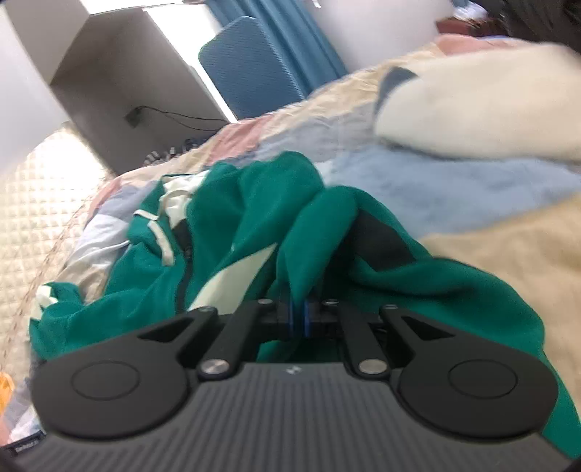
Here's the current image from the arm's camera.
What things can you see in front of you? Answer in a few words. Green garment, patchwork bedding, cream cushion, blue chair back
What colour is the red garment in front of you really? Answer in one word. Green
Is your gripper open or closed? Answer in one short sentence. My gripper looks mostly closed, with its fingers near each other at the green fabric.
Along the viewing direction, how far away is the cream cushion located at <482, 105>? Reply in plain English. Maybe 222 mm.
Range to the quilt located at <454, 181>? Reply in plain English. Close to 216 mm.
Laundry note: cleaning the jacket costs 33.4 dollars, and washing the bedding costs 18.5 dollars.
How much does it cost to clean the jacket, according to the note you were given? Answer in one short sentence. Cleaning the jacket costs 33.4 dollars.
